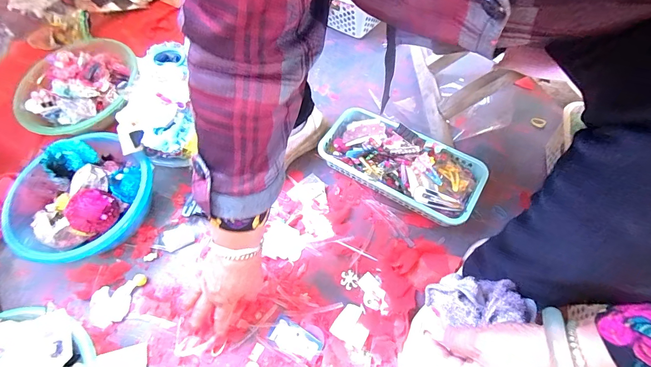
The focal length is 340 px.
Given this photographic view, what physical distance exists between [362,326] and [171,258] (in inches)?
12.89

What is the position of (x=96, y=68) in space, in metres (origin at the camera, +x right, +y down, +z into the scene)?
(-0.462, -0.230, 0.674)

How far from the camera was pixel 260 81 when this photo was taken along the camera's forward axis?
11.20 inches

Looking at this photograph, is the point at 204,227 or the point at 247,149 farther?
the point at 204,227

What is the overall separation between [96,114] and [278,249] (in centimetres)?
43.8

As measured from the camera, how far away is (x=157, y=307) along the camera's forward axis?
506mm

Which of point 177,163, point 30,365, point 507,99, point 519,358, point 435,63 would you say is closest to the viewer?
point 519,358

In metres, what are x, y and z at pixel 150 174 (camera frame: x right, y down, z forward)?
(-0.287, -0.015, 0.549)

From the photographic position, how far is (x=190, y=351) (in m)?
0.47

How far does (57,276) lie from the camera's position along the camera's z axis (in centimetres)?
56.7

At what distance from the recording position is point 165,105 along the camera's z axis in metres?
0.54

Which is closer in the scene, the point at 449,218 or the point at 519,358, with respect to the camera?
the point at 519,358

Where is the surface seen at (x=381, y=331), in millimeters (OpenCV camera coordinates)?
(78, 206, 468)

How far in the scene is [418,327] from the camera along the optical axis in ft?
1.49

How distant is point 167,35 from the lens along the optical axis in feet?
2.81

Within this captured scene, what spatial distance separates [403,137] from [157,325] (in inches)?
19.05

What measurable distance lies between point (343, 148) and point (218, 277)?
0.979ft

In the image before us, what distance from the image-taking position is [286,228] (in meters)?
0.56

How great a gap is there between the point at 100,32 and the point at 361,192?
0.77m

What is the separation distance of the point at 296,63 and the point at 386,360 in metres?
0.39

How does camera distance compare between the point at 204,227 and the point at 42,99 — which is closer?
the point at 204,227

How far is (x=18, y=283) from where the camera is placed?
55.6 cm

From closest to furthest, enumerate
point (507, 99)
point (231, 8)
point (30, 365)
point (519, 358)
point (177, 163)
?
point (231, 8)
point (519, 358)
point (30, 365)
point (177, 163)
point (507, 99)
